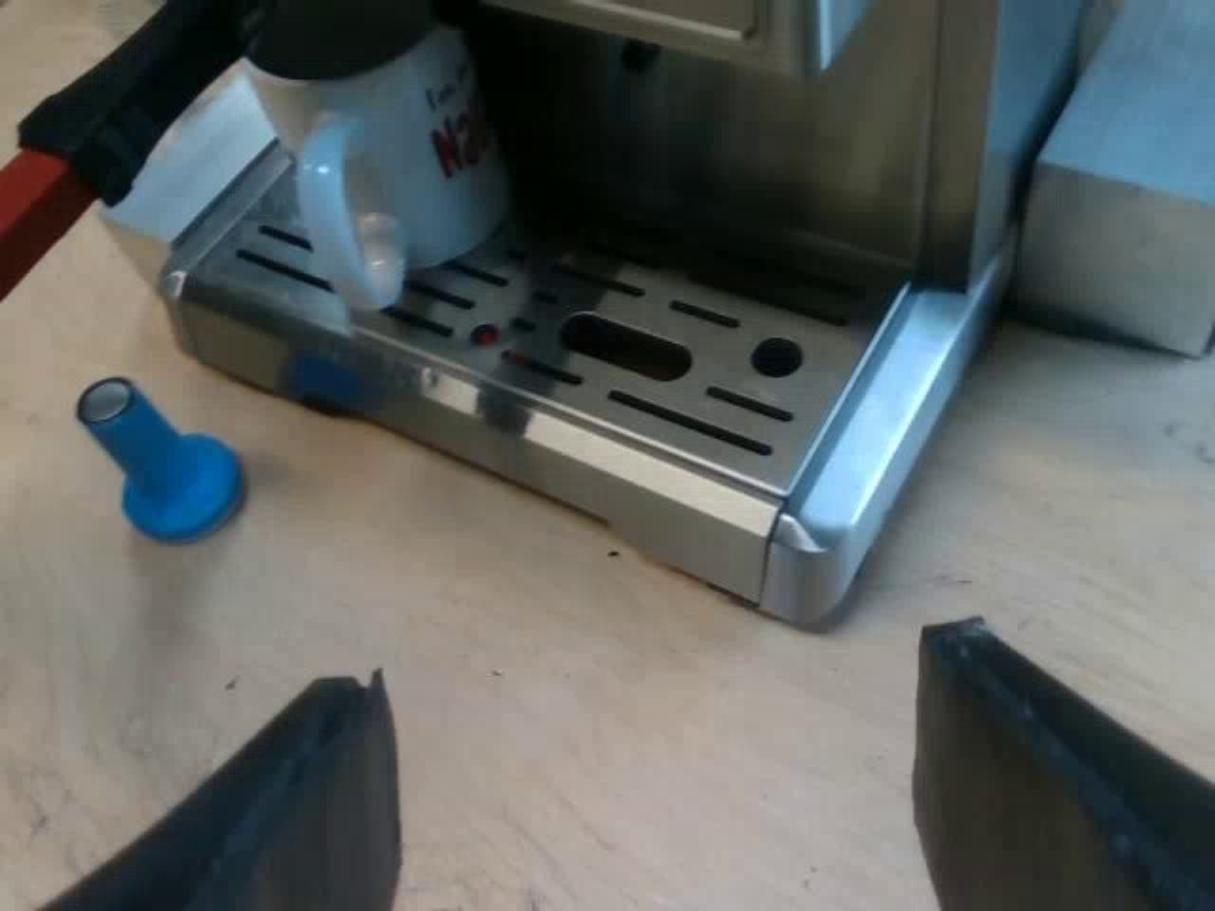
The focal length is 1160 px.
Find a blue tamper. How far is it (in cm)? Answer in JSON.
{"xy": [162, 465], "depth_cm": 46.6}
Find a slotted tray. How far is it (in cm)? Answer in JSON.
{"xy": [627, 409], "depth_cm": 42.1}
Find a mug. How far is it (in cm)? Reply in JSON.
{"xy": [390, 152], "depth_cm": 42.7}
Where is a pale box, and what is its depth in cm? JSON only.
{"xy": [1140, 209], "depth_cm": 41.5}
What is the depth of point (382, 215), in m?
0.45
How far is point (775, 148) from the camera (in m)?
0.42
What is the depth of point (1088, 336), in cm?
47.6
